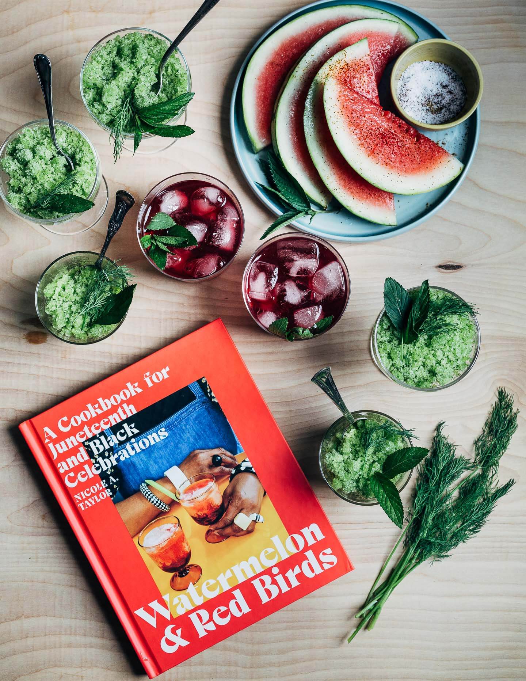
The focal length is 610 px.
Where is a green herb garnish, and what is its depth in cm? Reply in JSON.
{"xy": [448, 502], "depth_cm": 52.0}
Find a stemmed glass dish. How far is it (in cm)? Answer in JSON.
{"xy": [147, 137], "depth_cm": 50.3}
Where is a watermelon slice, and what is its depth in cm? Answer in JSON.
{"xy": [299, 91], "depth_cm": 48.4}
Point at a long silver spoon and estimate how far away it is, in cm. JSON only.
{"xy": [48, 99], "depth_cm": 44.3}
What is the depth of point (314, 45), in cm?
47.9
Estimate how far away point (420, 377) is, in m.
0.478
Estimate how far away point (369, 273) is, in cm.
51.7
